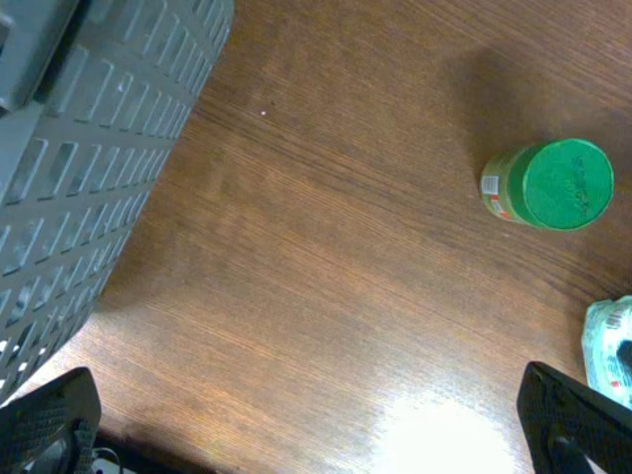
1. Which is closest to the camera between the barcode at (490, 182) and the green-lidded jar?
the green-lidded jar
2. gripper aperture needed for the green-lidded jar?
6.0 cm
3. Which of the small packet and the grey slotted basket is at the front, depth-wise?
the grey slotted basket
